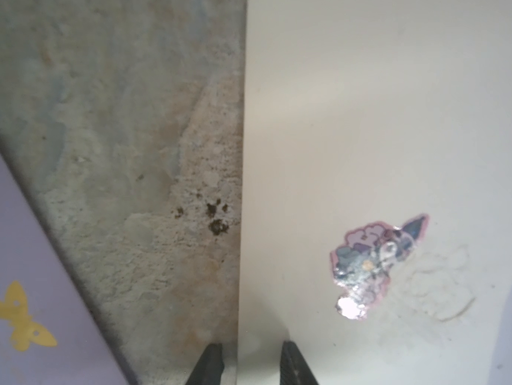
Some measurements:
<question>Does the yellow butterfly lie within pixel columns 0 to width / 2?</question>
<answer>yes</answer>
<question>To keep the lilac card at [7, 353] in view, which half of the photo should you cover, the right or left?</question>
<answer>right</answer>
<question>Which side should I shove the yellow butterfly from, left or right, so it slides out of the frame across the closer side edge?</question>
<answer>right</answer>
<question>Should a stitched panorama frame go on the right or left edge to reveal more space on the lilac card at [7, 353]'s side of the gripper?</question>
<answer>left</answer>
